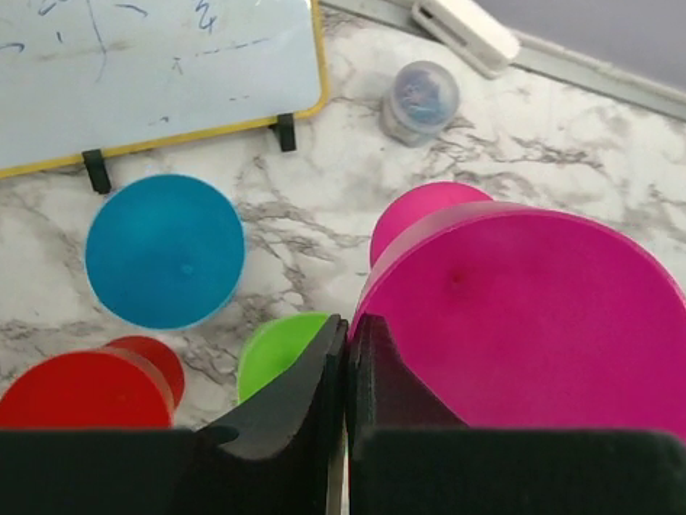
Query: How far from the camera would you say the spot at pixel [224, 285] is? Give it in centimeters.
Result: The distance from the camera to the spot at pixel [224, 285] is 31.9 centimeters.
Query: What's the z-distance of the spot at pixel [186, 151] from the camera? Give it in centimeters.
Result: The range from the camera to the spot at pixel [186, 151] is 47.8 centimeters.
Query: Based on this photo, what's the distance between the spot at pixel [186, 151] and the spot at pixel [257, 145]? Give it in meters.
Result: Measured in 3D, the distance from the spot at pixel [186, 151] to the spot at pixel [257, 145] is 0.058 meters.
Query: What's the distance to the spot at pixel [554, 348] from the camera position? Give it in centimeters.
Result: Looking through the camera, the spot at pixel [554, 348] is about 16.6 centimeters away.
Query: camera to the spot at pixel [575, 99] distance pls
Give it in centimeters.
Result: The spot at pixel [575, 99] lies at roughly 55.9 centimeters from the camera.
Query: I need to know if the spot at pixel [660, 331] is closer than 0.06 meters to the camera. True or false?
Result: false
